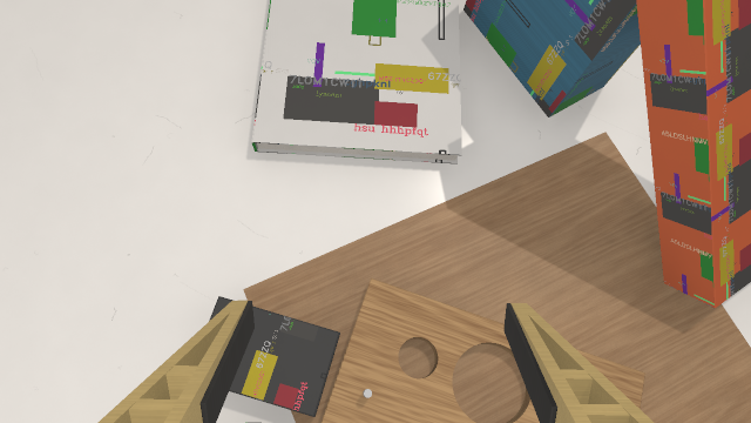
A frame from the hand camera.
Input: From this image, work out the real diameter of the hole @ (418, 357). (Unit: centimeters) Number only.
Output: 2.3
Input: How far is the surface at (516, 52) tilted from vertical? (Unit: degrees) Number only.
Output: 0
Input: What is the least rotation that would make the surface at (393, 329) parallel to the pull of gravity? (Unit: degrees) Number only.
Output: 90
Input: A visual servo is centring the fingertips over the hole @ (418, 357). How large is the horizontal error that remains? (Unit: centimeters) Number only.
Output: 3.5
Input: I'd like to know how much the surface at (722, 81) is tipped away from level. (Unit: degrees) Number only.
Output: 43
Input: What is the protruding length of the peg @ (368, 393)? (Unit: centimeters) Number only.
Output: 1.1
